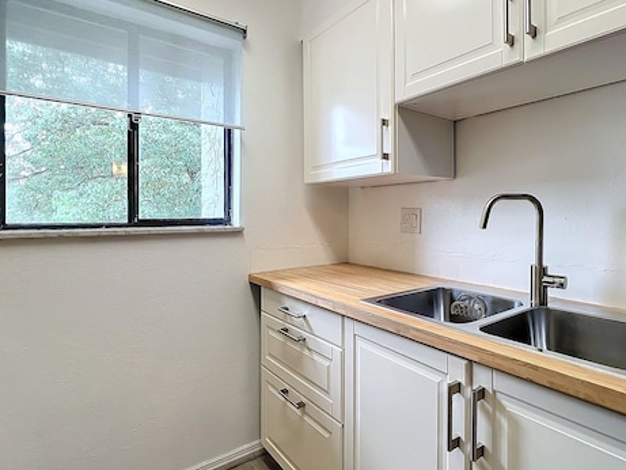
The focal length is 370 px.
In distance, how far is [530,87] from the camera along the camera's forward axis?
46.7 inches

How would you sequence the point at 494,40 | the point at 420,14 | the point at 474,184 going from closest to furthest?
the point at 494,40, the point at 420,14, the point at 474,184

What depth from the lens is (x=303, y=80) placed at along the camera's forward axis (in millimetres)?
1937

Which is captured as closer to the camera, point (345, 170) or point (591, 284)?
point (591, 284)

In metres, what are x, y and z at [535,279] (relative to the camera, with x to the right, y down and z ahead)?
(0.73, 0.14, 1.18)

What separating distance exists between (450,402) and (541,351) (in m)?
0.25

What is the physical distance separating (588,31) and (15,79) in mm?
1780

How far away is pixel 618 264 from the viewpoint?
3.74 feet

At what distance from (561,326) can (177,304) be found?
1495 millimetres

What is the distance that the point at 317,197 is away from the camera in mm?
2078

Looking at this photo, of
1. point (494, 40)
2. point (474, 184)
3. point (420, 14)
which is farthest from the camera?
point (474, 184)

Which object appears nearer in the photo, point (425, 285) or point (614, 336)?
point (614, 336)

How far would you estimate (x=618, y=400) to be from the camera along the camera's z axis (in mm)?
619

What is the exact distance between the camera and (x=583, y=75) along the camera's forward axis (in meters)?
1.07

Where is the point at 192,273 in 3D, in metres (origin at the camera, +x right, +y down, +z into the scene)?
(-0.55, 0.17, 1.71)

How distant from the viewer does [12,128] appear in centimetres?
137

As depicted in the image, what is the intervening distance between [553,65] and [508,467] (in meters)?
1.05

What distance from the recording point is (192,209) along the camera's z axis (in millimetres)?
1763

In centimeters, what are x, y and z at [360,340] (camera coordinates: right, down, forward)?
(16, 34, 122)

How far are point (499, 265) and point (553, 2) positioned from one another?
91cm

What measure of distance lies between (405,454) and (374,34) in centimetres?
149

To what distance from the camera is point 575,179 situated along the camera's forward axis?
1.23m

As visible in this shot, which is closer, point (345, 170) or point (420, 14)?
point (420, 14)
